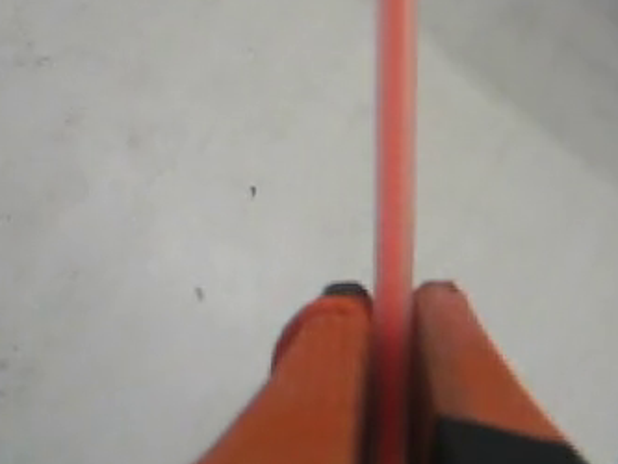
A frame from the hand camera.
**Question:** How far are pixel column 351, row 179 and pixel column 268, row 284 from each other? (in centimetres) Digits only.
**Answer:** 4.4

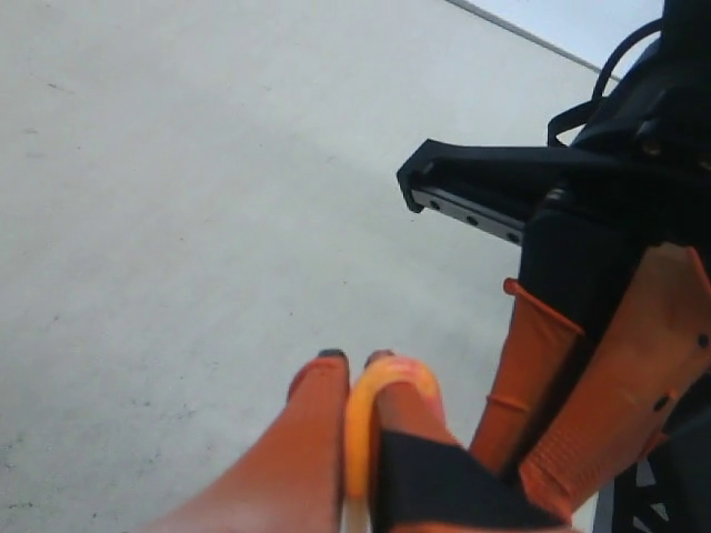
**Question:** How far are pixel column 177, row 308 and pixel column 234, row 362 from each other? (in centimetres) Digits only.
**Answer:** 4.8

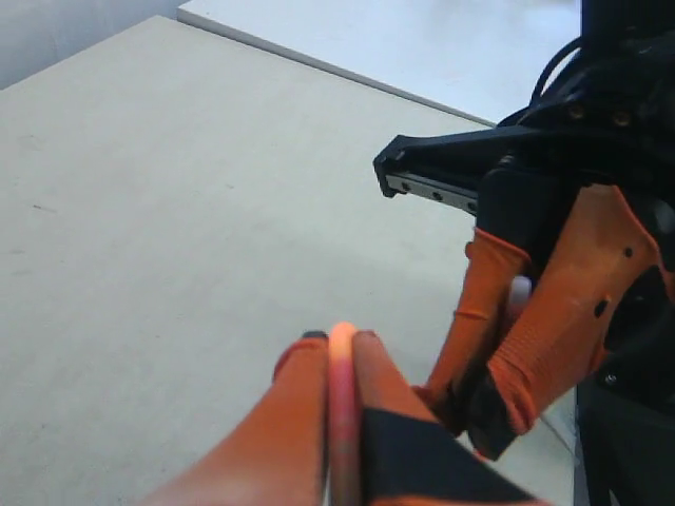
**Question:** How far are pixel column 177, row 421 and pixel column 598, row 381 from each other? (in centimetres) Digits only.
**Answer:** 29.0

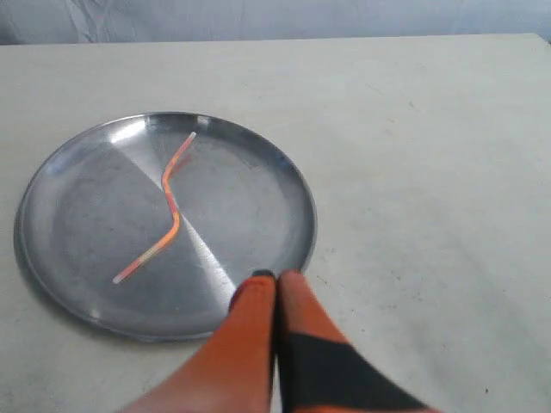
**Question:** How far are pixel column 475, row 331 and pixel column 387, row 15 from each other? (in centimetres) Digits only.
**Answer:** 63.7

